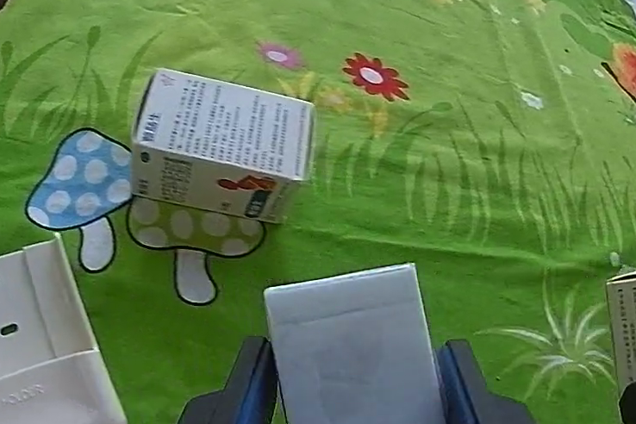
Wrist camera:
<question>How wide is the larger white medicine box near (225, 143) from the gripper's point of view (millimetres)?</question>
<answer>68 mm or so.</answer>
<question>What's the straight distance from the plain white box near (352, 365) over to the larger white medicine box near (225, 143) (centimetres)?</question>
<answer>Approximately 11.4 cm.</answer>
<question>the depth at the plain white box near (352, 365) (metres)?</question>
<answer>About 0.107 m from the camera.</answer>
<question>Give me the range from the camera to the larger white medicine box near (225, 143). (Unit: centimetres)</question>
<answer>19.4 cm.</answer>
